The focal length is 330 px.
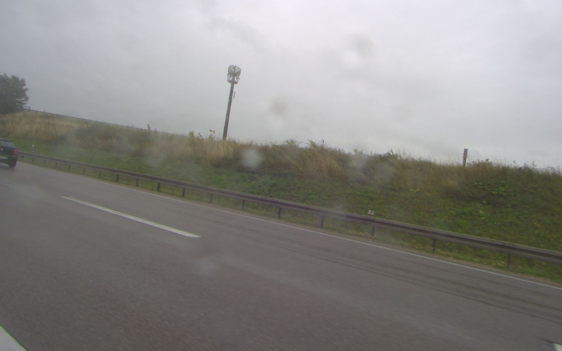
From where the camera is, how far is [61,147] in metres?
33.3

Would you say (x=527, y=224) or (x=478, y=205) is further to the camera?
(x=478, y=205)

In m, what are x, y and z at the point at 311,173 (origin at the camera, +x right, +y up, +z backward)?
(1.69, 0.08, -18.28)

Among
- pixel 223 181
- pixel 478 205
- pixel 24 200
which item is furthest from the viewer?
pixel 223 181

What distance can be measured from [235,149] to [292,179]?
5548 mm

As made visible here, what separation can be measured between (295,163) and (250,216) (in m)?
7.97

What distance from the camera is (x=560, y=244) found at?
34.9 ft

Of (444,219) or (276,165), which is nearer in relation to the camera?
(444,219)

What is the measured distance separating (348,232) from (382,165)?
6.73 meters

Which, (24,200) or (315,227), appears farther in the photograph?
(315,227)

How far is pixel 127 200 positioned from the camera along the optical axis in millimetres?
11211

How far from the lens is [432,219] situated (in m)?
13.0

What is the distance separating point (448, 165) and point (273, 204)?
903cm

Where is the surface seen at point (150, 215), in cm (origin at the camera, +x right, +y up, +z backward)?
(-354, -103, -917)

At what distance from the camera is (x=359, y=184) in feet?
54.1

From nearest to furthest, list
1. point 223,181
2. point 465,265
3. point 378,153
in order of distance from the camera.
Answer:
point 465,265 < point 378,153 < point 223,181

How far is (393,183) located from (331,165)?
3707mm

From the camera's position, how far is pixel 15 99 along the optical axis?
57488 mm

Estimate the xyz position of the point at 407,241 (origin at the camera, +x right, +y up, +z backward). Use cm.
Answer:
(464, -232, -1196)

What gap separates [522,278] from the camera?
728 centimetres

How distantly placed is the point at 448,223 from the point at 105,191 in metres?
13.4

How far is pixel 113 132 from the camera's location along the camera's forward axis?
1295 inches

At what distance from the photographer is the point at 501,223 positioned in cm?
1203
